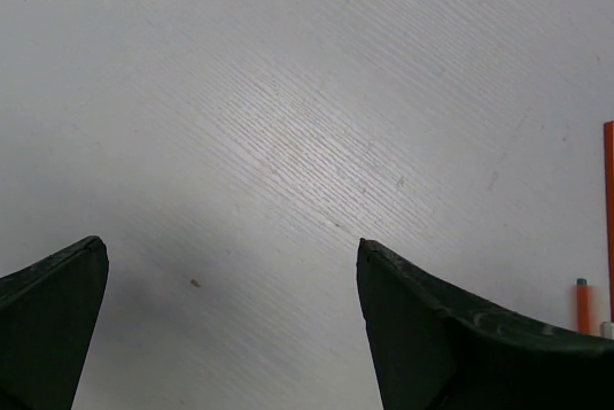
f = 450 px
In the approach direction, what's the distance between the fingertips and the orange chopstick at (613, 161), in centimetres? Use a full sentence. Measured along the approach axis, the fingertips are short of the orange chopstick at (613, 161) by 13.2 centimetres.
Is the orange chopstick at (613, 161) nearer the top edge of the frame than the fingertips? Yes.
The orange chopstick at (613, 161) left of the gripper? no
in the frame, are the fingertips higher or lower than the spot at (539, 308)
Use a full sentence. In the frame, the fingertips appear higher than the spot at (539, 308).
